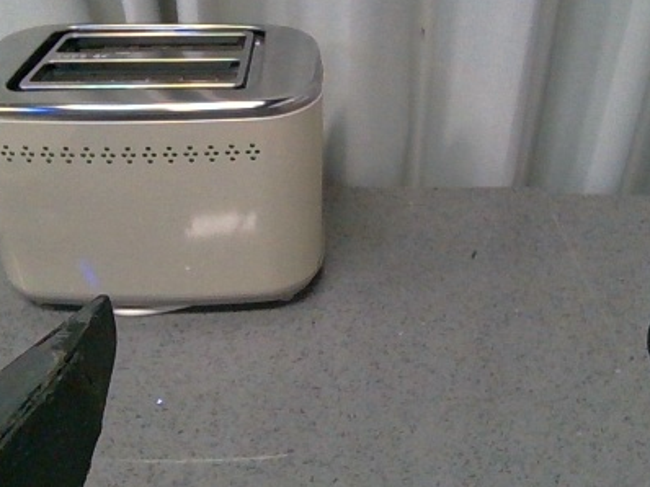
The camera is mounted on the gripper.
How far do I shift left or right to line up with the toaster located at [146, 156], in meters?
left by 0.118m

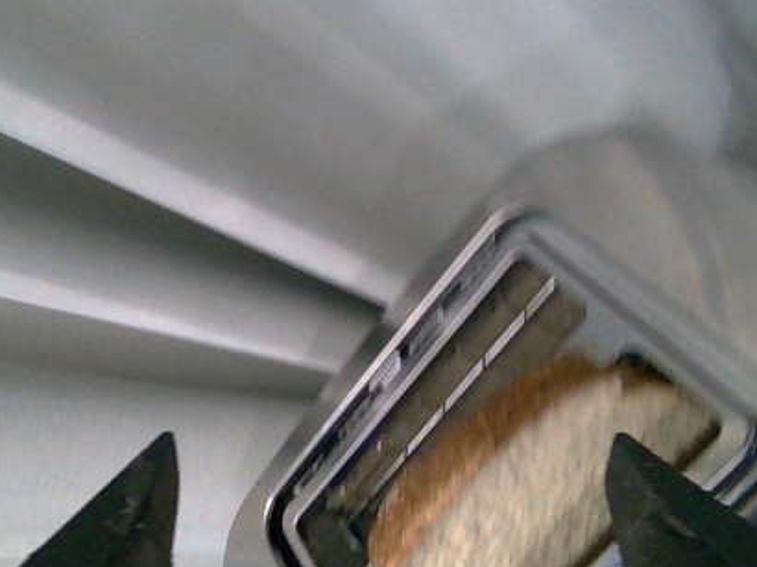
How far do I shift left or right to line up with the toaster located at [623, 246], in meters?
right by 0.087m

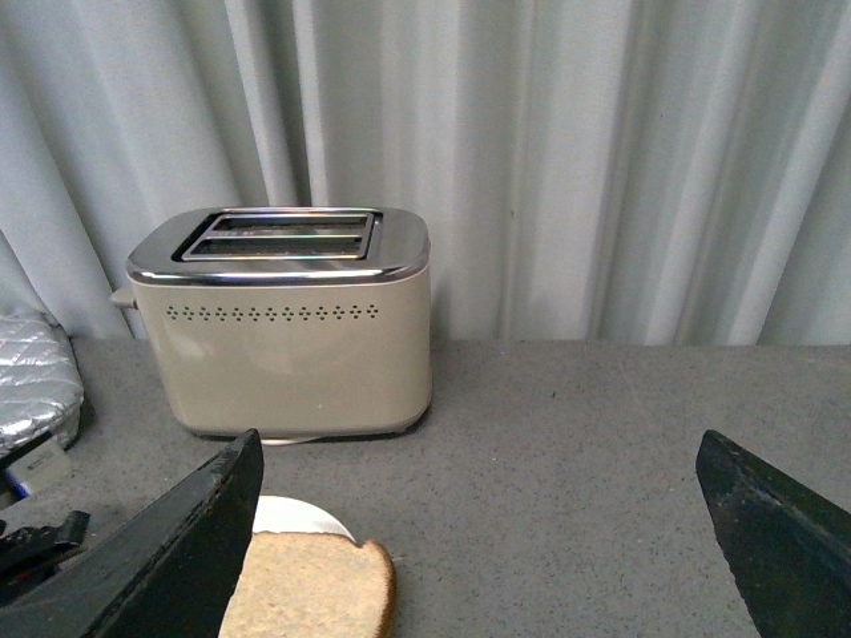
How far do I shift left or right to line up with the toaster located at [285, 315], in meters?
left by 0.120m

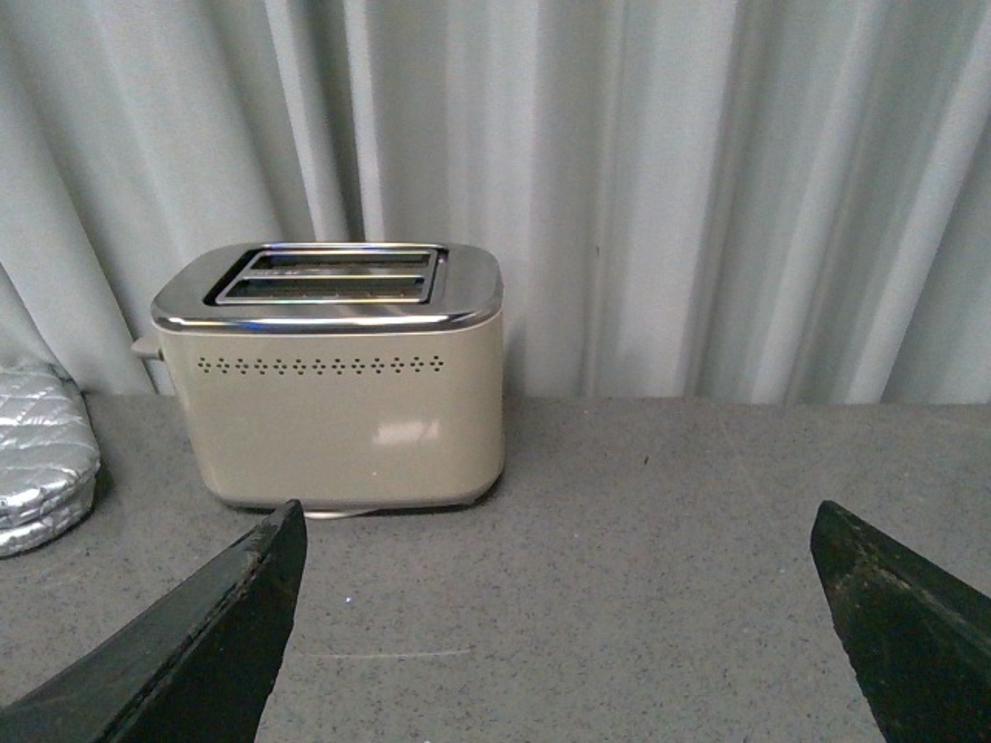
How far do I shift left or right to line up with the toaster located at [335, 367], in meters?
left by 0.118m

